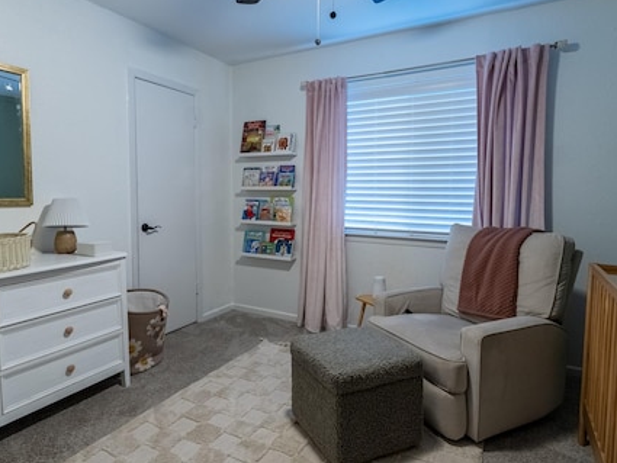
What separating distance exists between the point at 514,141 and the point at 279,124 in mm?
1863

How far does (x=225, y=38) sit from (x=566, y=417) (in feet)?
10.7

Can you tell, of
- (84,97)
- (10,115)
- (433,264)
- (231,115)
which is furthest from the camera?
(231,115)

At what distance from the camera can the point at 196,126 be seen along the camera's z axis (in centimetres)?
326

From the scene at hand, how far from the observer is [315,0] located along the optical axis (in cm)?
234

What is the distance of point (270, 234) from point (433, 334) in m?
1.91

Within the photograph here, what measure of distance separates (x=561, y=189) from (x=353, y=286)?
1.60 m

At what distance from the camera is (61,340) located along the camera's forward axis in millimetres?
1912

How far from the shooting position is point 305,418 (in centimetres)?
182

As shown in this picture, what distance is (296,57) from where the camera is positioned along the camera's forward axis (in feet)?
10.7

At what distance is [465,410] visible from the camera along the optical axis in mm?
1787

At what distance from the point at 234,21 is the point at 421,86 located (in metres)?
1.43

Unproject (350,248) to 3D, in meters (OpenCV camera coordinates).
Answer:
(0.34, 0.14, 3.20)

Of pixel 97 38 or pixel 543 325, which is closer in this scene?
pixel 543 325

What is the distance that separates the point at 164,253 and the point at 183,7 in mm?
1771

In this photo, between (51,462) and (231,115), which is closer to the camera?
(51,462)

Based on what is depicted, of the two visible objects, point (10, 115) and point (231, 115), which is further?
point (231, 115)

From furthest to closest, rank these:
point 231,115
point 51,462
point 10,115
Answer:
point 231,115 → point 10,115 → point 51,462

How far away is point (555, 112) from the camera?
97.1 inches

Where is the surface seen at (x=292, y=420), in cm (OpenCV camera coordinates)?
(-8, 95, 198)

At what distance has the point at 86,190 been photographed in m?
2.45

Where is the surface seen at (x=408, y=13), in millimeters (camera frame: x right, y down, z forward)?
(666, -1456, 2556)

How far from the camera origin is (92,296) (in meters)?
2.05
